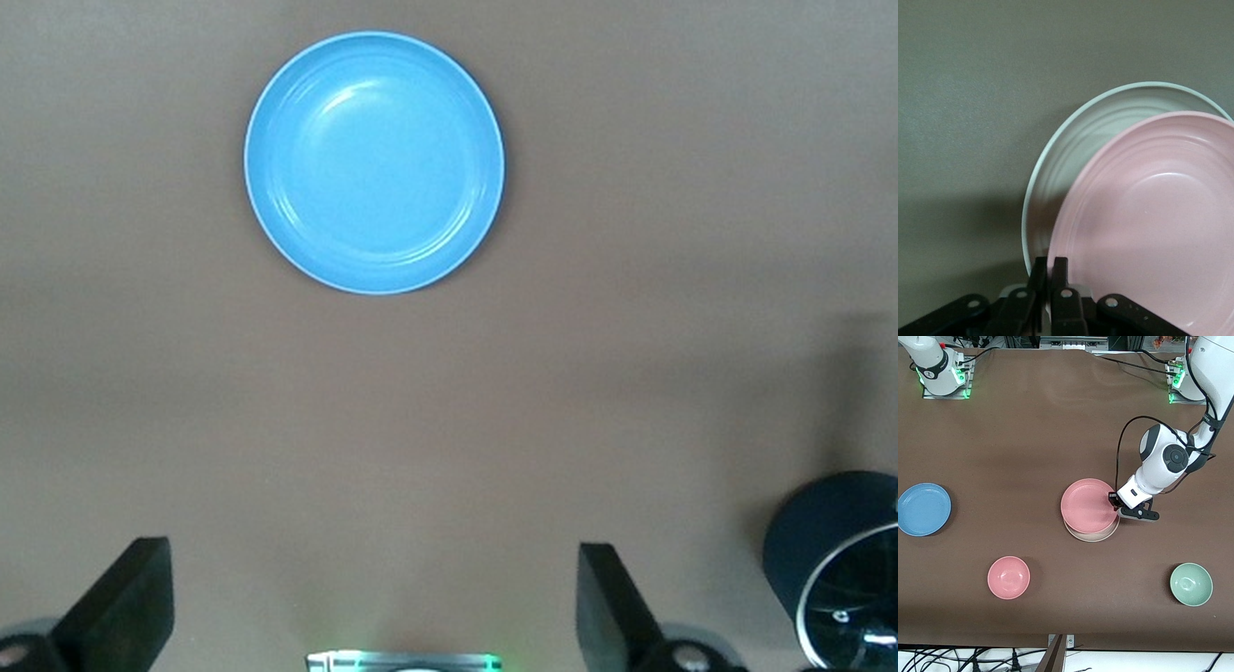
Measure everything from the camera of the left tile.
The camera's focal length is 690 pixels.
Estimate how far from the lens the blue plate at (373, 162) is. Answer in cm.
53.4 centimetres
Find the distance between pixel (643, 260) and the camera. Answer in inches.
22.2 inches
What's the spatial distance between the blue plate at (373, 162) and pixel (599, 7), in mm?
204 millimetres
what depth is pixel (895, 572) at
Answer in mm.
562 millimetres
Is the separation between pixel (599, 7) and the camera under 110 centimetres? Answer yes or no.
yes
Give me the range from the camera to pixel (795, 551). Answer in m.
0.592 metres
